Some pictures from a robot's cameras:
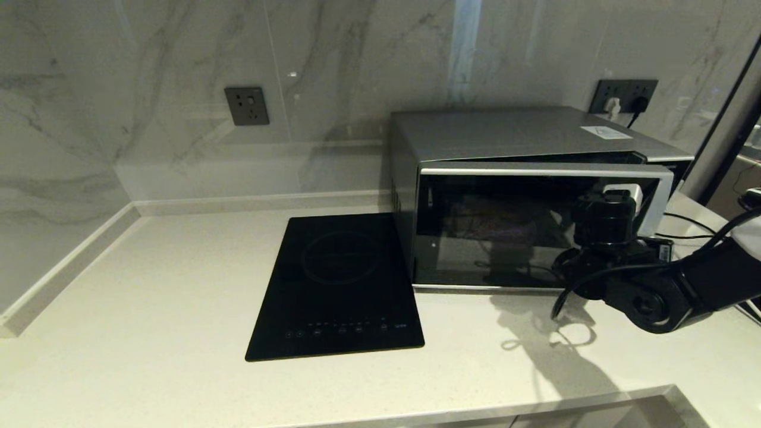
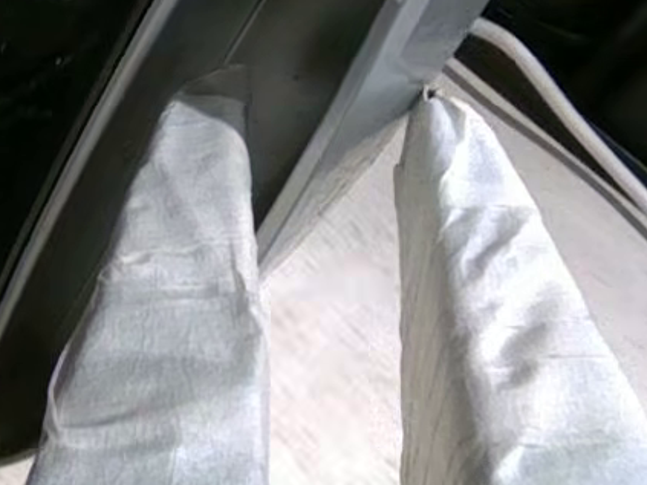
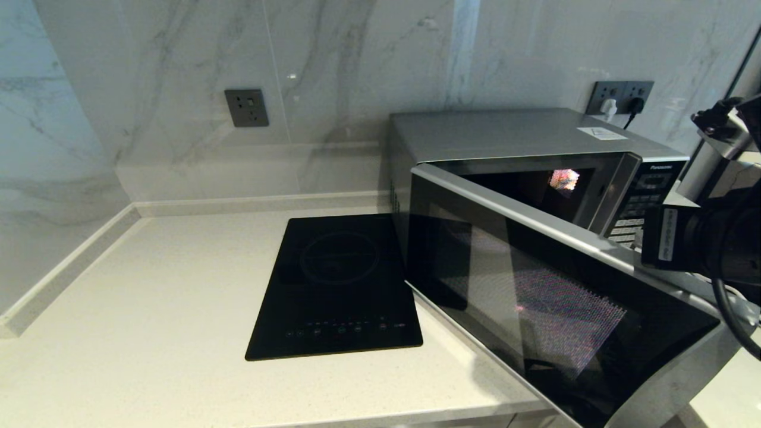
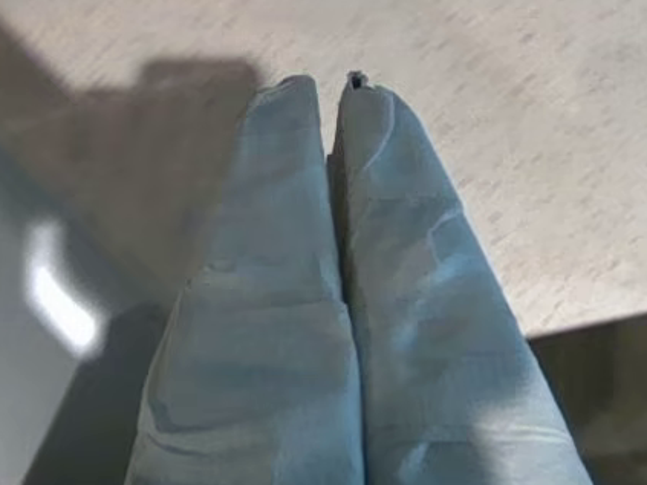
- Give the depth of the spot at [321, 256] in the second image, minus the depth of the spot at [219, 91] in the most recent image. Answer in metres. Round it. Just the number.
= -0.06
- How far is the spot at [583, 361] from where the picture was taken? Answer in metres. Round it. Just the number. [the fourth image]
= 0.40
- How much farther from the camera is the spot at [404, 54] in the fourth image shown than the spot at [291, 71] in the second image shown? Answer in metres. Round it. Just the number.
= 0.28
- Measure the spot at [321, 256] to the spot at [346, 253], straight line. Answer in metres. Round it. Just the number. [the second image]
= 0.01
